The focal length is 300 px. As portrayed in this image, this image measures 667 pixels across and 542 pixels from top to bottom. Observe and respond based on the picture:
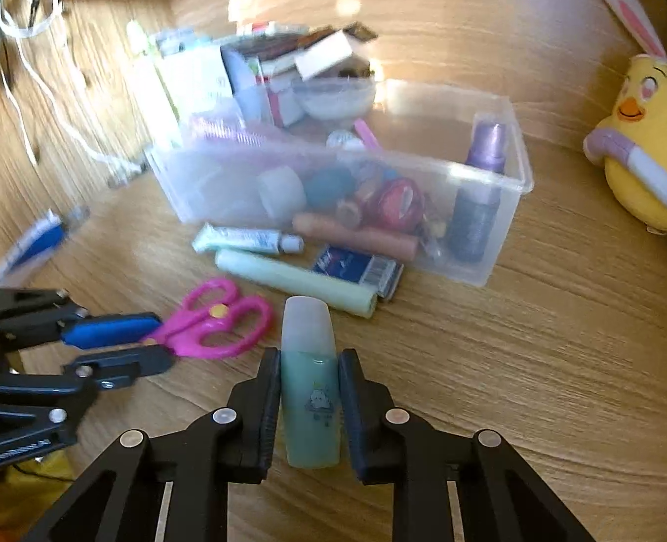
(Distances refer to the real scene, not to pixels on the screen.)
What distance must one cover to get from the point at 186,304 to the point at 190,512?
0.502ft

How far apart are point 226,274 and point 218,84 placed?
0.789ft

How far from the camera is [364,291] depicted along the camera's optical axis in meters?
0.158

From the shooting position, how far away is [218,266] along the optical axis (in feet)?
0.632

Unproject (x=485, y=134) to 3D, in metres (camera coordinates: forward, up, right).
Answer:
(0.124, 0.066, 0.074)

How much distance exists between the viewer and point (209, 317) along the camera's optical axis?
161 mm

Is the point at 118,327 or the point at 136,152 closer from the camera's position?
the point at 118,327

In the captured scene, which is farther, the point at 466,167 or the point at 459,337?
the point at 459,337

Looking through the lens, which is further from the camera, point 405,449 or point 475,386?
point 475,386

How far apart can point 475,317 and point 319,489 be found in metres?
0.116

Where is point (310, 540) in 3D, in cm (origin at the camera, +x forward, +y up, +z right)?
(8.8, -10.8, -0.6)

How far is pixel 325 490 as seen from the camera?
4.07 inches

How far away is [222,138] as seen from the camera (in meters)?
0.188

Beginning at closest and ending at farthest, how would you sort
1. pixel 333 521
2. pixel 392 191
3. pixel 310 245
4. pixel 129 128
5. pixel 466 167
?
1. pixel 333 521
2. pixel 466 167
3. pixel 392 191
4. pixel 310 245
5. pixel 129 128

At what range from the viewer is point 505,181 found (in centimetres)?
11.2

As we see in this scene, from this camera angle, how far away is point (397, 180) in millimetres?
139

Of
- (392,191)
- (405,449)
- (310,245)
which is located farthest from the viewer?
(310,245)

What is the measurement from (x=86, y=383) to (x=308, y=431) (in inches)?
3.92

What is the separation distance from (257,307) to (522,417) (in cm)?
15.3

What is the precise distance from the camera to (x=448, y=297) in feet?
0.540

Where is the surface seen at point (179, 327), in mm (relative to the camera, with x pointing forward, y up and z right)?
(153, -31, -85)

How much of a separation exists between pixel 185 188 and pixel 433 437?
23.3 cm

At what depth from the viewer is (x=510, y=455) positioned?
58mm
